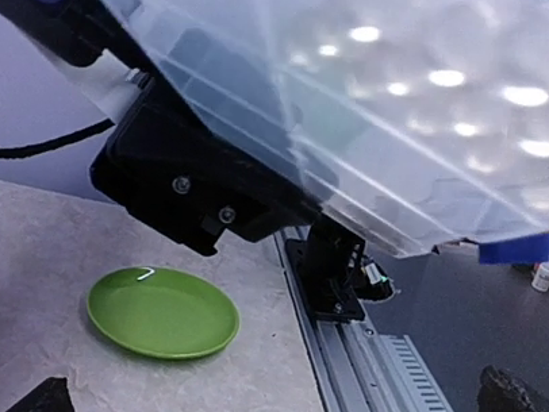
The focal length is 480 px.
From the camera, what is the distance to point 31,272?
18.49 inches

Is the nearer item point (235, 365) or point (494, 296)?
point (235, 365)

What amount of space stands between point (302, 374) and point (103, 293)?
0.689 feet

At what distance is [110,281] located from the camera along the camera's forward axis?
1.551 ft

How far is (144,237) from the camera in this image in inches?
24.33

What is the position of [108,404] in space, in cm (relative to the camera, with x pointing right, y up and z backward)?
(-12.8, -15.6, -33.6)

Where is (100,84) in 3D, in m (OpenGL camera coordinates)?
(-0.067, 0.046, -0.172)

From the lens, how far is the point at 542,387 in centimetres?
47.4

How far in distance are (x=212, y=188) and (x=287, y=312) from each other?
38.3 centimetres

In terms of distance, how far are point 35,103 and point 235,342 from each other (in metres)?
0.51

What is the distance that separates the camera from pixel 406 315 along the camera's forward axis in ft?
1.91

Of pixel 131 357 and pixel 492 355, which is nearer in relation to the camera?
pixel 131 357

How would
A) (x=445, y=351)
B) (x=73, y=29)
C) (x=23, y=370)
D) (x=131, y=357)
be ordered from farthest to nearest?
(x=445, y=351) → (x=131, y=357) → (x=23, y=370) → (x=73, y=29)

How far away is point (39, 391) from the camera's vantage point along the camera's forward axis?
0.09 metres

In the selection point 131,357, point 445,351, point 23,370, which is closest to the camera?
point 23,370

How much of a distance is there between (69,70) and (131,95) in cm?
2.8

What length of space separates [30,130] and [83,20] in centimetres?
66.3

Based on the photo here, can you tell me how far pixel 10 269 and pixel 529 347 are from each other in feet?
2.10

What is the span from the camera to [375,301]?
1.960ft

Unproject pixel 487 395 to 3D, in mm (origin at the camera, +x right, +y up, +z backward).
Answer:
(46, -42, -92)

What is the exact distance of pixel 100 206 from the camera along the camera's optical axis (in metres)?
0.67

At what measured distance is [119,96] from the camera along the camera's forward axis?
179mm

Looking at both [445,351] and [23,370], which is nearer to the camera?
[23,370]
